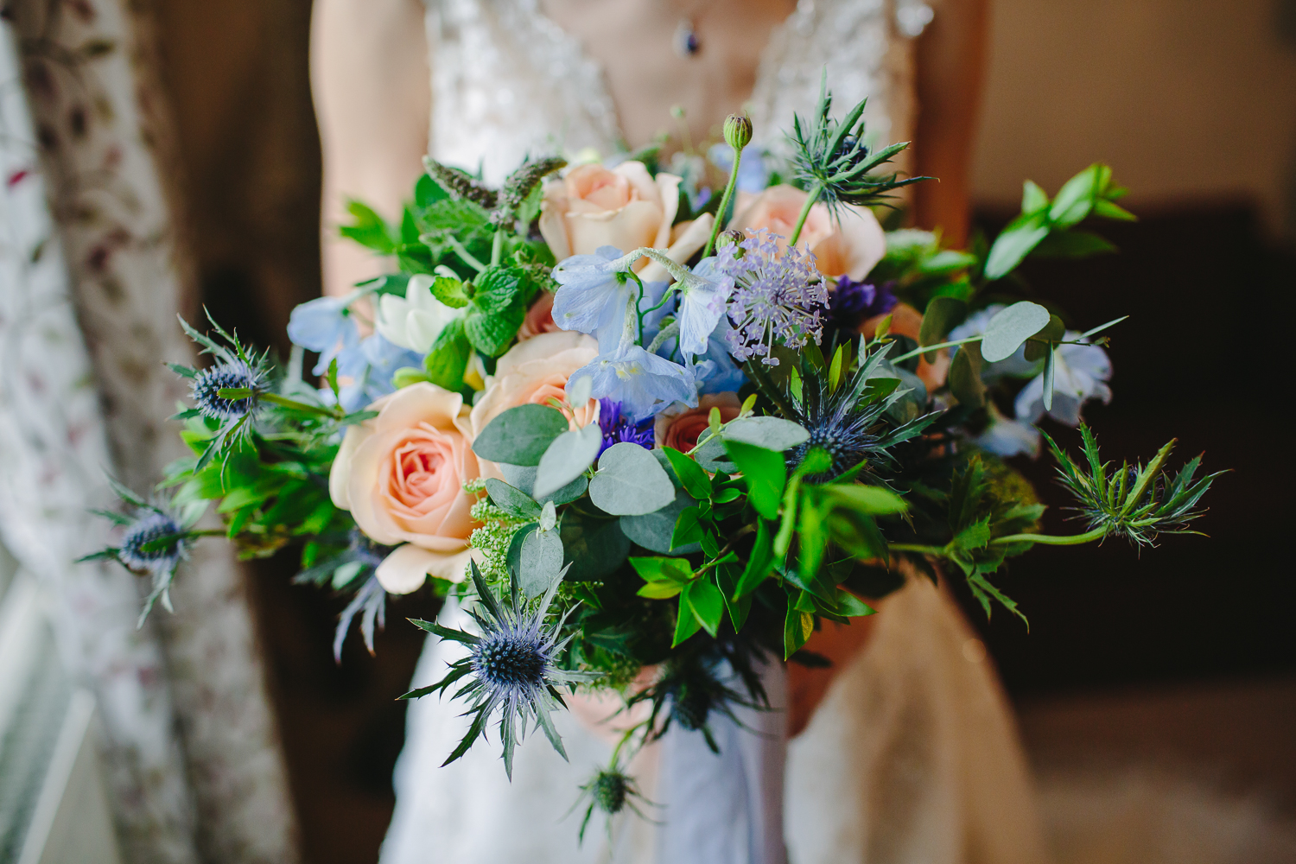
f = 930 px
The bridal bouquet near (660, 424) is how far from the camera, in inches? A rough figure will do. I'd estimate 14 in.
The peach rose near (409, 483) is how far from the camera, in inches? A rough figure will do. I'd estimate 14 in.
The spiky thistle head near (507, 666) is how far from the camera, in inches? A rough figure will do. I'd estimate 12 in.
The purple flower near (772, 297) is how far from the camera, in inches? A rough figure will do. I'd estimate 12 in.
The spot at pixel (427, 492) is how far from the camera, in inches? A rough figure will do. I'd estimate 14 in.
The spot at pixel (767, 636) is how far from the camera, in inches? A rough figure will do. I'd estimate 16 in.
